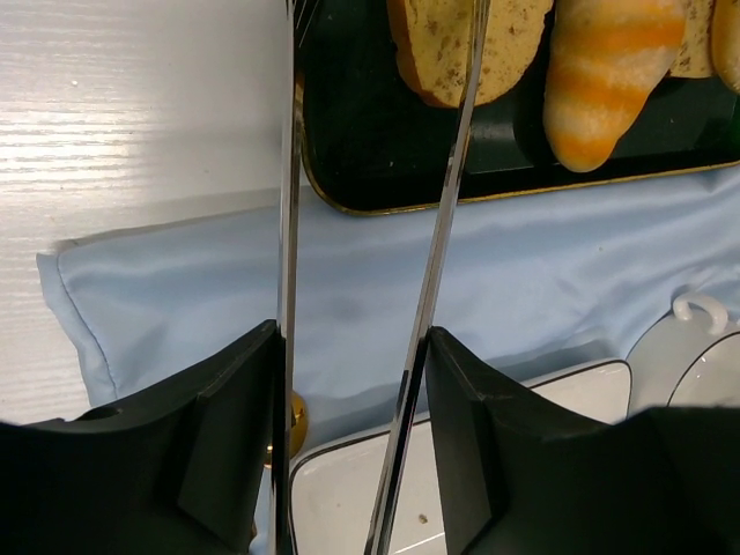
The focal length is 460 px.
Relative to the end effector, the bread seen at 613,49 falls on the right.
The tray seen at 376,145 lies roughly 114 mm from the fingertips.
